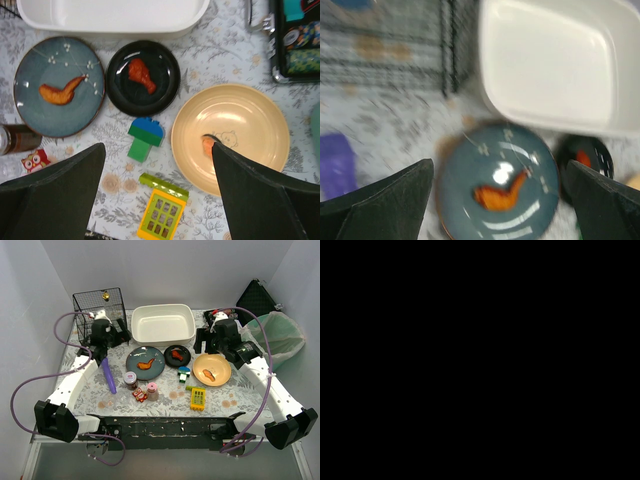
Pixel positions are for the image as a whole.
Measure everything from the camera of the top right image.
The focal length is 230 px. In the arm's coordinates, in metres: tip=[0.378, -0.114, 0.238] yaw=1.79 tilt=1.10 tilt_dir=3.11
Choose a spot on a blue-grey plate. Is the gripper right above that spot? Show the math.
Blue-grey plate: pixel (466, 222)
Going straight down, the gripper lands at: (440, 170)
Offset right in the image ~ 0.042 m
Offset up in the image ~ -0.076 m
Image right, in the arm's axes = (cos(yaw), sin(yaw)) = (cos(1.79), sin(1.79)) = (-0.217, 0.976)
Image up, in the arm's axes = (-sin(yaw), cos(yaw)) = (-0.976, -0.217)
Move = offset right * image right + offset up * image up = 0.042 * (-0.217, 0.976) + (-0.076) * (-0.976, -0.217) = (0.065, 0.057) m
Goal = tip + move = (0.378, -0.114) + (0.065, 0.057) = (0.443, -0.057) m
Length of the move = sqrt(0.065**2 + 0.057**2) = 0.086 m
Lined up (within 0.02 m)? 0.086 >= 0.02, so no
